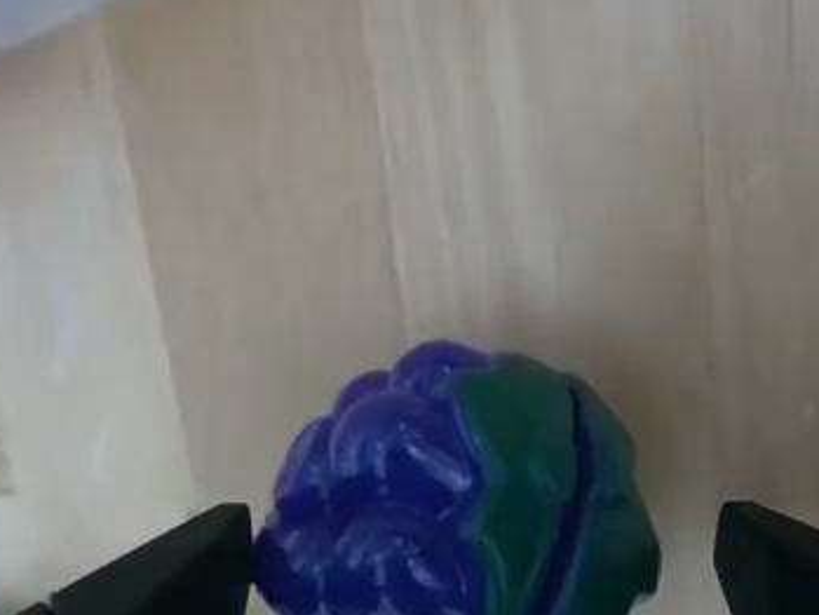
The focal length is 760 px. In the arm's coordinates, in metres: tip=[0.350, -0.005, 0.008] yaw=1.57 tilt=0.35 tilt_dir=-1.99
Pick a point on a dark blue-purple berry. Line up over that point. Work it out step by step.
Dark blue-purple berry: at (456, 548)
Where the gripper would land: (491, 542)
Offset right in the picture ≈ 0.002 m
Offset up in the picture ≈ 0.009 m
Picture right, in the arm's axes = (cos(yaw), sin(yaw)) = (cos(1.57), sin(1.57)) = (0.001, 1.000)
Picture up, in the arm's axes = (-sin(yaw), cos(yaw)) = (-1.000, 0.001)
Move = offset right × picture right + offset up × picture up = 0.002 × (0.001, 1.000) + 0.009 × (-1.000, 0.001) = (-0.009, 0.002) m
New position = tip + move = (0.350, -0.005) + (-0.009, 0.002) = (0.341, -0.003) m
Length of the move = √((-0.009)² + 0.002²) = 0.009 m
Lined up to begin with (within 0.02 m)? 0.009 < 0.02, so yes
